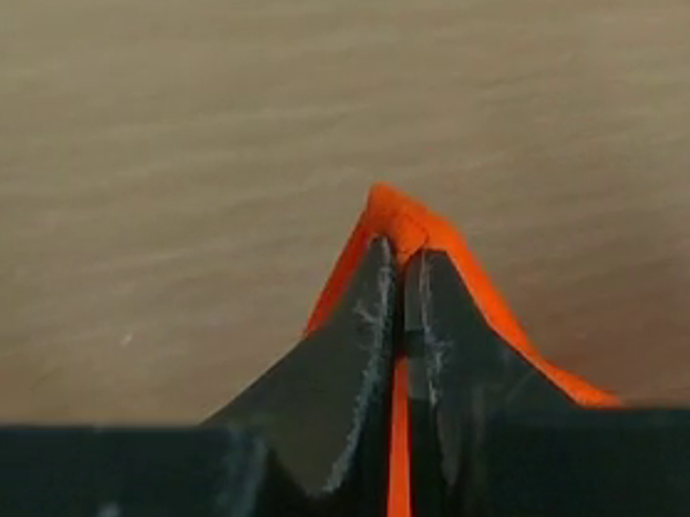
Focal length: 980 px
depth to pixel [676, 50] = 66.6 cm
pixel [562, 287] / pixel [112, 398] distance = 27.4 cm
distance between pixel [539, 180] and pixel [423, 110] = 8.9 cm
